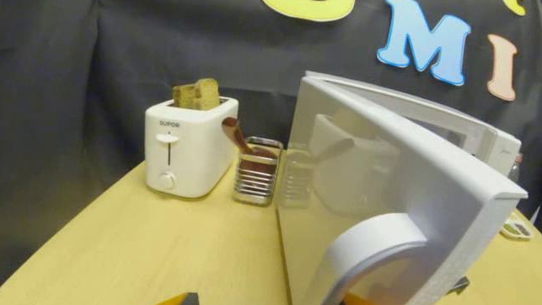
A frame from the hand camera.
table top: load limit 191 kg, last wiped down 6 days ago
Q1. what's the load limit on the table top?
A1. The table top's load limit is 191 kg.

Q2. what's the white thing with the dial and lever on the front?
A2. It's a toaster with bread in it.

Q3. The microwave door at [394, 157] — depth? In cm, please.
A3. 13.3 centimetres

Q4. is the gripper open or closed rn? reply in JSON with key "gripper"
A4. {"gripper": "open"}

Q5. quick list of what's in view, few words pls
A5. toaster, bread, wire holder, microwave, cutout letters

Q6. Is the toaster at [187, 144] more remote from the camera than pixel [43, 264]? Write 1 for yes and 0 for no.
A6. 1

